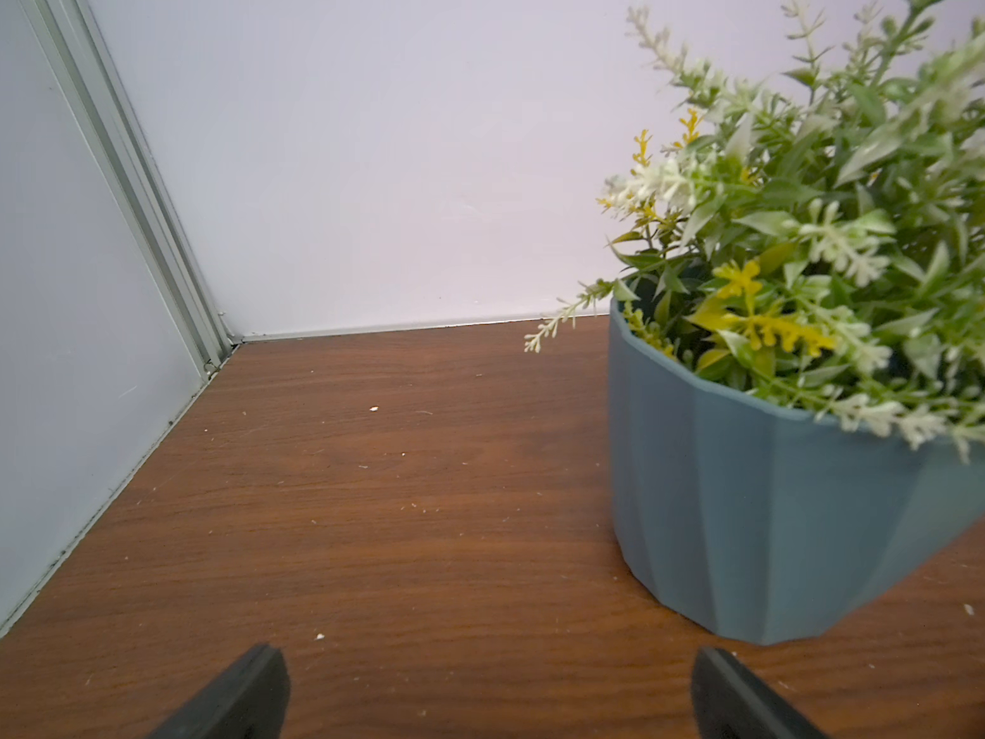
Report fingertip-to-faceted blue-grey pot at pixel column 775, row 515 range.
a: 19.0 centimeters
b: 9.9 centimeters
b
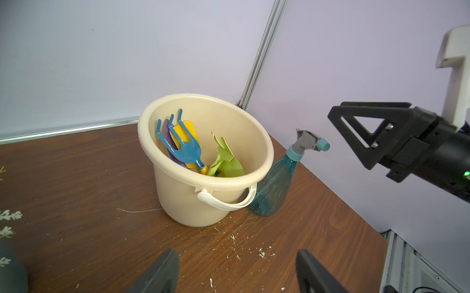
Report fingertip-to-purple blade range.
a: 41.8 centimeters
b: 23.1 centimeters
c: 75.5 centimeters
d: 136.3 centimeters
b
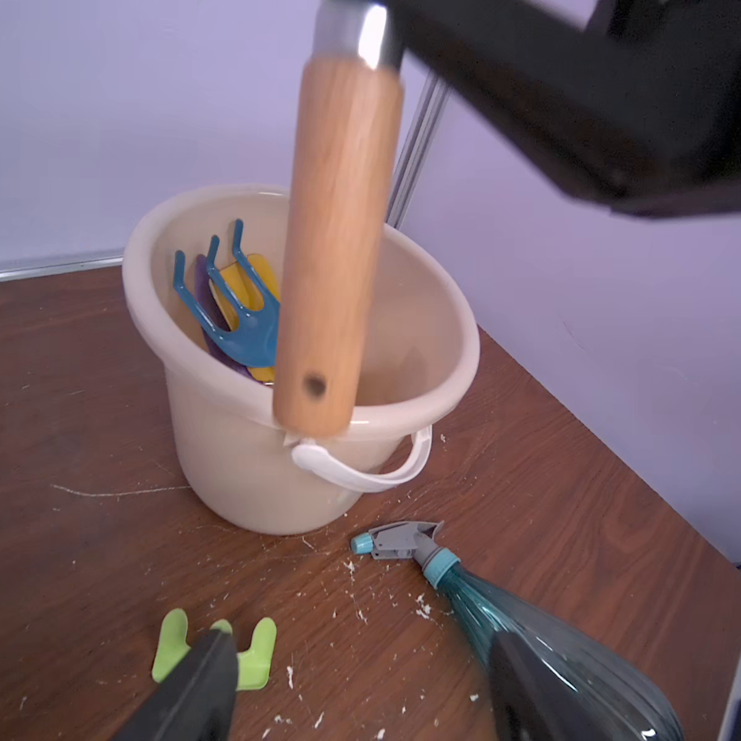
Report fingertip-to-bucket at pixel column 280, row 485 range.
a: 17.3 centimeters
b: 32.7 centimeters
a
